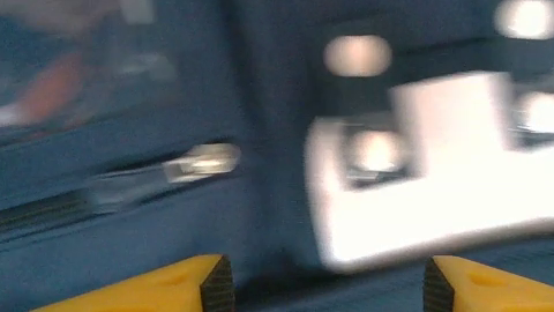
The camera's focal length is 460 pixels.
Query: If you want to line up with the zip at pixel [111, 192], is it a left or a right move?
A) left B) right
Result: A)
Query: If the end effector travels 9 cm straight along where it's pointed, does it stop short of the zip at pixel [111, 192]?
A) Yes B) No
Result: B)
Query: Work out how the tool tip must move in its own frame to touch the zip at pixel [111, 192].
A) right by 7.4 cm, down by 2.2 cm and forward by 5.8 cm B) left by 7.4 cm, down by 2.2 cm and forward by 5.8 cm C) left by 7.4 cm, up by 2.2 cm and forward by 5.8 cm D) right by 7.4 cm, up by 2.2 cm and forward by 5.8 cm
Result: B)
